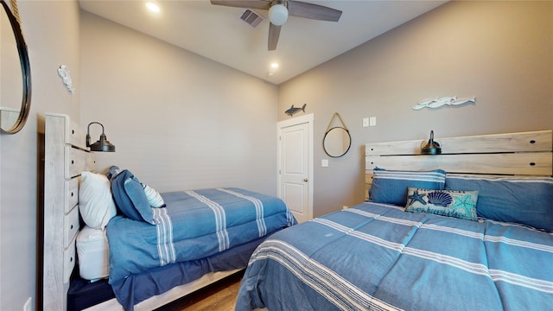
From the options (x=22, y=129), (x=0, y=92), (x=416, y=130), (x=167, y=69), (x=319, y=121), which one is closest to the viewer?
(x=0, y=92)

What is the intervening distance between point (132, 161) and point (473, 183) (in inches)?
141

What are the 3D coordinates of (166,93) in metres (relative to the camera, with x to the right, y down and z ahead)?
(-1.57, -0.88, 2.68)

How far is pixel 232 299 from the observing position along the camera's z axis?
5.38ft

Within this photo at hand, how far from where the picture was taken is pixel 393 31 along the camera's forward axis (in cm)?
233

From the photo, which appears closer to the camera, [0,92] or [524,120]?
[0,92]

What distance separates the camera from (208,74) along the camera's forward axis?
10.1ft

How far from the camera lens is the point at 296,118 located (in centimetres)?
359

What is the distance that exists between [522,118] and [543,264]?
1.42 meters

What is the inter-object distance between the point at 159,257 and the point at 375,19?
3.16 metres

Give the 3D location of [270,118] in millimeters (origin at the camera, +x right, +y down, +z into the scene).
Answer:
(-134, -761, 3900)

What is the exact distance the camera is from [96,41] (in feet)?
7.22

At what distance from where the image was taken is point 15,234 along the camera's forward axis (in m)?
0.83

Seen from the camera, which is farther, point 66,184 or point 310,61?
point 310,61

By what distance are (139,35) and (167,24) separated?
48 centimetres

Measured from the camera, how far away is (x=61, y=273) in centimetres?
106

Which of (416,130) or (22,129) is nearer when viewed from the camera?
(22,129)

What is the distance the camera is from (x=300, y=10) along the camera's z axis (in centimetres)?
182

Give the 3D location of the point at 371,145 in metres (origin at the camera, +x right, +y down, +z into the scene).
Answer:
(1.24, -0.13, 2.44)

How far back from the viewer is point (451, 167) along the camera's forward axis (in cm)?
187

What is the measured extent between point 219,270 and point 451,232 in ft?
5.67

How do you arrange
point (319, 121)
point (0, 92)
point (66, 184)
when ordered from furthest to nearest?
point (319, 121) → point (66, 184) → point (0, 92)

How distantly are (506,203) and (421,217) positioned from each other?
1.86 ft
